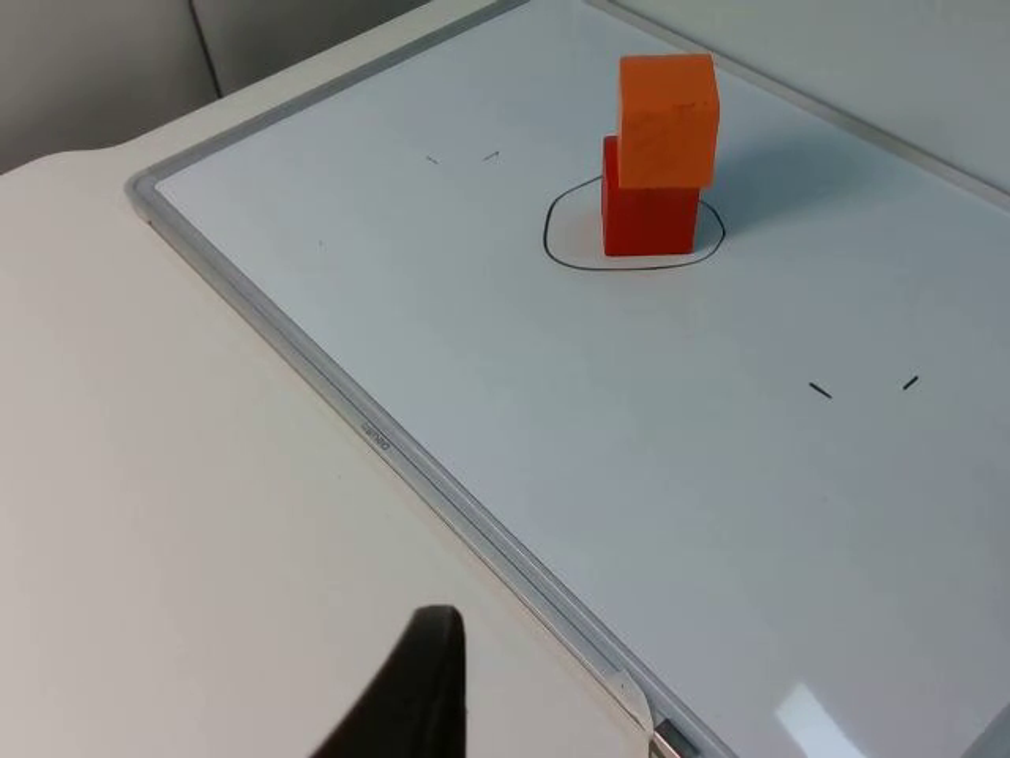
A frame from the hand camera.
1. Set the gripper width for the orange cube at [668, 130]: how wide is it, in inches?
My estimate is 1.9 in.
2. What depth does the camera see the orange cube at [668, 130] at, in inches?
Its depth is about 19.6 in.
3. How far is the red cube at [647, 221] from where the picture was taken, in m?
Estimated at 0.547 m.
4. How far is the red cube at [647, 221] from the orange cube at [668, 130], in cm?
Roughly 6.2 cm.
